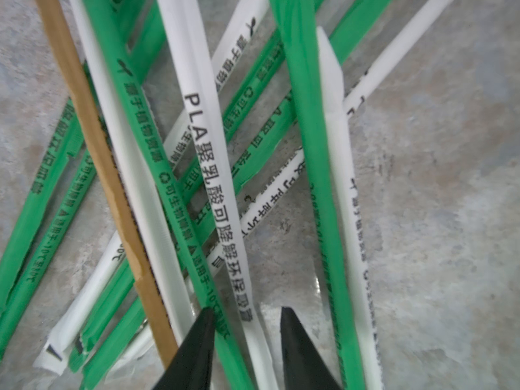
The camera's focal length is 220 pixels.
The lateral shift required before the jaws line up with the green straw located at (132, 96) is 5 centimetres left.
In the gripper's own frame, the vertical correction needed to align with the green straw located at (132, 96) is 8 centimetres up.
